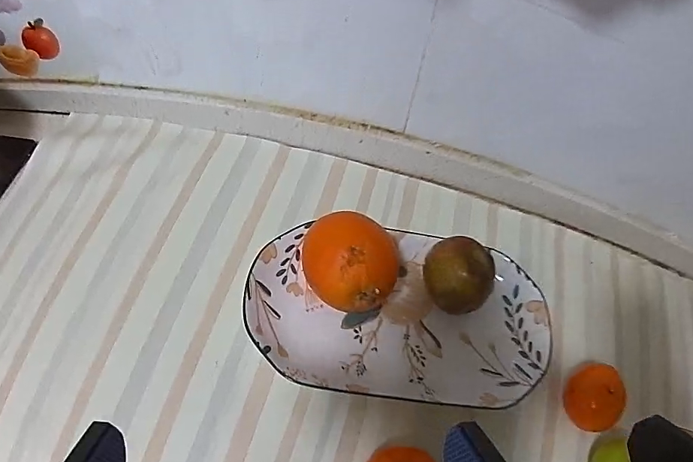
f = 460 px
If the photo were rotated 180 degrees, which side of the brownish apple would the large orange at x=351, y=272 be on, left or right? right
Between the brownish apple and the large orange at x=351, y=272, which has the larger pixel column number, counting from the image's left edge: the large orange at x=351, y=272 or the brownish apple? the brownish apple
